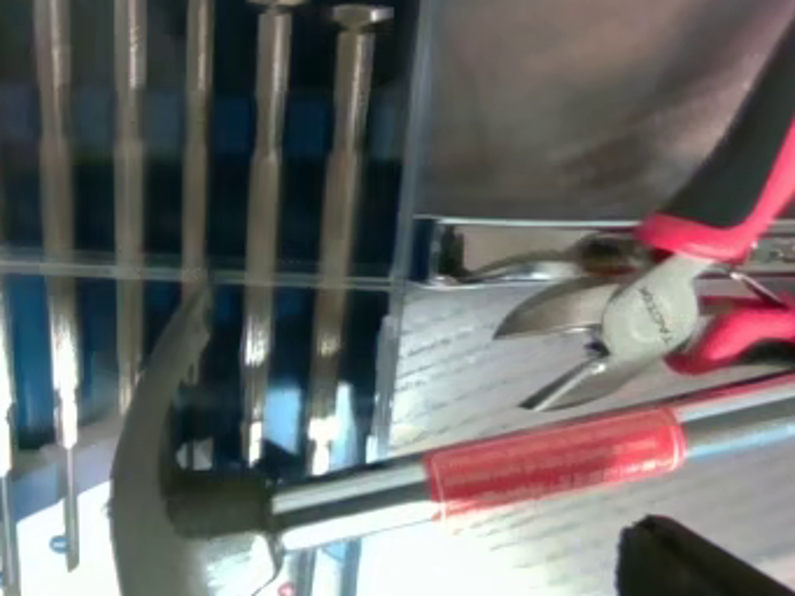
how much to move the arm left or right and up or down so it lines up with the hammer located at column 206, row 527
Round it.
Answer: left 1 centimeter, up 0 centimeters
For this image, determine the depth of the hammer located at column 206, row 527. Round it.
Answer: about 10 centimeters
